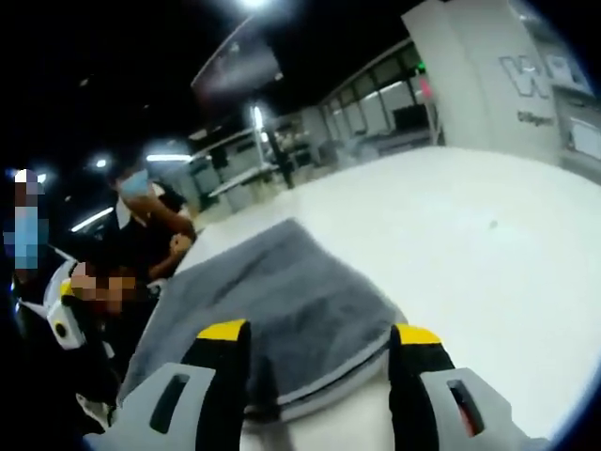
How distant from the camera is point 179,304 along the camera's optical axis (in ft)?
0.890

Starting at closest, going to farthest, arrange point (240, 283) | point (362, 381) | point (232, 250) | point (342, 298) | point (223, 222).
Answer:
point (362, 381) < point (342, 298) < point (240, 283) < point (232, 250) < point (223, 222)

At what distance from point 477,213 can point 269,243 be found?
0.371 metres

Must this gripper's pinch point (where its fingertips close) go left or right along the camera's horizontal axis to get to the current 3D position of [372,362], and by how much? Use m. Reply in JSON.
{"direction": "right", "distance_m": 0.029}

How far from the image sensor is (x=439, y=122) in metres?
1.844

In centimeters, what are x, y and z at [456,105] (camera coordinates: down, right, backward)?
(-151.2, 168.2, -150.1)

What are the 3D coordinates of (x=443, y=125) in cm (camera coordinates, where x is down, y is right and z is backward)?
(-139.6, 166.6, -185.9)

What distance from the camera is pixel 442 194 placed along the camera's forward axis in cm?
33.2

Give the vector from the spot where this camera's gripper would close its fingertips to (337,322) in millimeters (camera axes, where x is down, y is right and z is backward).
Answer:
(20, 10, -32)

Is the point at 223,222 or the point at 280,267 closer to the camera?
the point at 280,267

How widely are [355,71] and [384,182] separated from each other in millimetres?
4905

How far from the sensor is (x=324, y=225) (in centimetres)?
38.0

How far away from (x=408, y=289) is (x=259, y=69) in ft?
2.605

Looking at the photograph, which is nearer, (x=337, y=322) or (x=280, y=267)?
(x=337, y=322)

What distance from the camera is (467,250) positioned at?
7.25 inches

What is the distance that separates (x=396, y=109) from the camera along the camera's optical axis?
315.6cm

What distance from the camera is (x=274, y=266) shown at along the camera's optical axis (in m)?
0.291

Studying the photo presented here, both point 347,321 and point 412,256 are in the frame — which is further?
point 412,256

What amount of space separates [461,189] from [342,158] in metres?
2.498

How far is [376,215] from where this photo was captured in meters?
0.346

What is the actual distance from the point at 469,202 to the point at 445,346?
10.94 inches

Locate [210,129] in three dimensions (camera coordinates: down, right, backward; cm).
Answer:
(-55.4, -53.5, -84.0)

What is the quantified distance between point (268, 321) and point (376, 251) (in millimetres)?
158

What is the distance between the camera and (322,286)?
21.6 cm

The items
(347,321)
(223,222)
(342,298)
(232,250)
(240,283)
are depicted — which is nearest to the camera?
(347,321)

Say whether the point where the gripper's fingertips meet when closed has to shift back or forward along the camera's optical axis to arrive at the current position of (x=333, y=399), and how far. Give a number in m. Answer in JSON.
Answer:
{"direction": "back", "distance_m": 0.027}

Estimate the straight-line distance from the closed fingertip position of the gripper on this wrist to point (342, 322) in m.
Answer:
0.038
